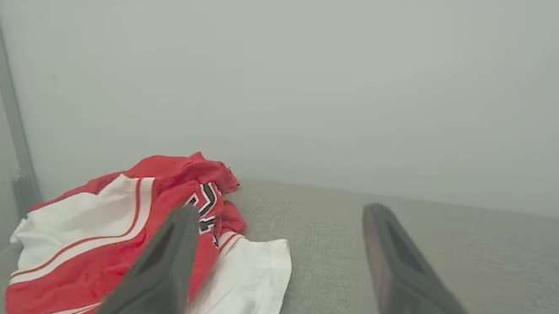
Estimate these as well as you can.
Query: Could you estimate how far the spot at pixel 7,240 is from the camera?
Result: Looks like 0.82m.
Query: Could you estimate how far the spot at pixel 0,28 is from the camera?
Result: Looks like 0.76m.
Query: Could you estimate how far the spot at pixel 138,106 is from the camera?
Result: Looks like 0.75m.
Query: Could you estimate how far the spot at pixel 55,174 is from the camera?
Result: Looks like 0.86m.
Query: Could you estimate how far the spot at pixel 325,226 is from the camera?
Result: Looks like 0.42m.
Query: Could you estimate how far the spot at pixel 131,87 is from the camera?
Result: Looks like 0.74m.
